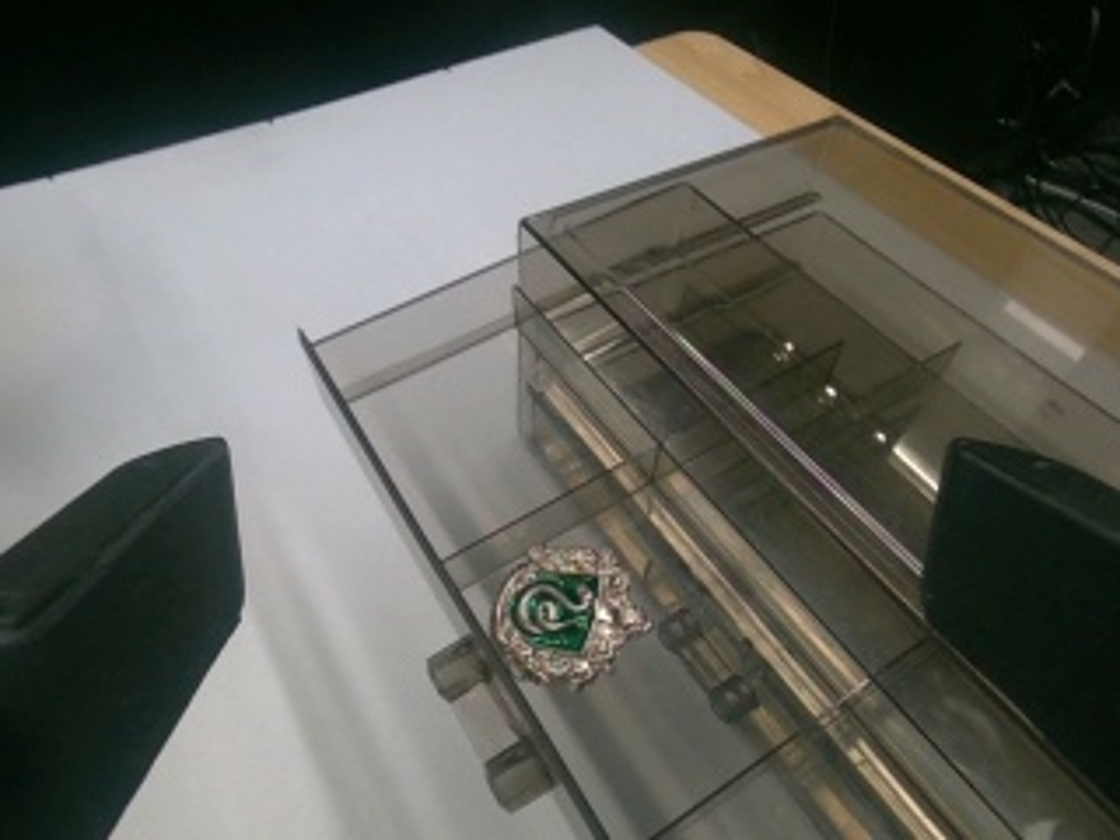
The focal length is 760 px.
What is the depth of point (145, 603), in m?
0.070
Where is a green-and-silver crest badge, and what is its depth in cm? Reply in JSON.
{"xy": [565, 621], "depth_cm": 17.5}
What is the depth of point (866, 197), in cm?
26.2
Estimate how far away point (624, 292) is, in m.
0.207
